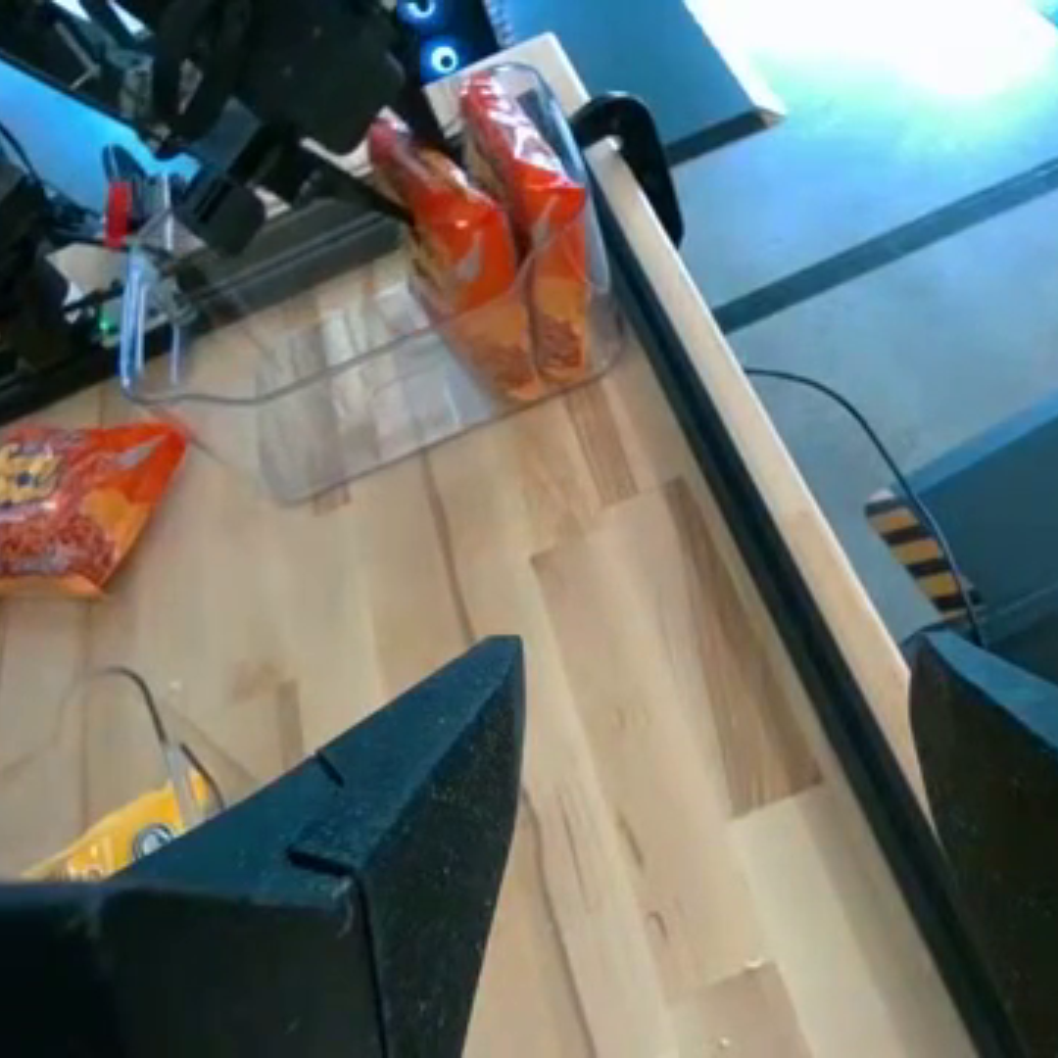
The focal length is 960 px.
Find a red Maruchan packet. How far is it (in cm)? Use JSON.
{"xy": [515, 163], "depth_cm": 48.3}
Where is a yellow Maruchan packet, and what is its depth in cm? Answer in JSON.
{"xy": [142, 824], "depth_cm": 41.3}
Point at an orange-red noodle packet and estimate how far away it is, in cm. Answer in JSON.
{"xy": [72, 483], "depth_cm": 55.2}
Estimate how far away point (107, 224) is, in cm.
66.9
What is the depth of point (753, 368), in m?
1.599
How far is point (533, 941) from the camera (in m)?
0.380
